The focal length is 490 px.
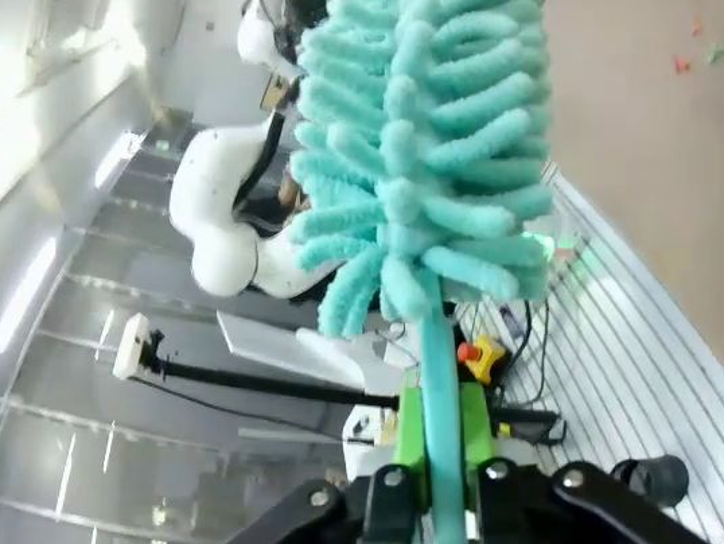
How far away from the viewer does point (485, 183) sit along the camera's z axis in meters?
0.116

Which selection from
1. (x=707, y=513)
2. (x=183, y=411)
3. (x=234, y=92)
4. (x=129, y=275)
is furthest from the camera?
(x=234, y=92)

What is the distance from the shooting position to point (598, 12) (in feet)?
2.232

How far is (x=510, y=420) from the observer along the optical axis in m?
0.666

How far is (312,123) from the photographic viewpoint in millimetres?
125

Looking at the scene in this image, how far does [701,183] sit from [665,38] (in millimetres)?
235

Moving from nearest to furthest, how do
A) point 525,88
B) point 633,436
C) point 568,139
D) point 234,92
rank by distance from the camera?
point 525,88
point 633,436
point 568,139
point 234,92

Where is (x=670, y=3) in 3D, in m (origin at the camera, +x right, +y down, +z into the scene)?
(0.434, -0.386, 0.522)

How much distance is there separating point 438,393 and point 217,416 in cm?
331.6

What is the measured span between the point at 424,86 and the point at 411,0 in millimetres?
27

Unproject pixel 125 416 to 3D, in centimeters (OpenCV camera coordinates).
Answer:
(-155.5, 93.7, 286.6)

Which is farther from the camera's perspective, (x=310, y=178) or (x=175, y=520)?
(x=175, y=520)

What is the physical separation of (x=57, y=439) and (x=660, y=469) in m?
3.139

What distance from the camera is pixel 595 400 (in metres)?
0.672

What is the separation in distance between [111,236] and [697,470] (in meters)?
4.422

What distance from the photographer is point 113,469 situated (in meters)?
2.556

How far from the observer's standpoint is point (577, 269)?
792mm

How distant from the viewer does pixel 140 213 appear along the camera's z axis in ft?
14.280

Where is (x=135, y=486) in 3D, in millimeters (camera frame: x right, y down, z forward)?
(-1378, 1282, 2543)

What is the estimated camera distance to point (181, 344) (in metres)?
3.612

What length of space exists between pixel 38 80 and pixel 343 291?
2.918m

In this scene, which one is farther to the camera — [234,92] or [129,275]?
[234,92]

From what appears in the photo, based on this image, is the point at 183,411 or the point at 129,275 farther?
the point at 129,275
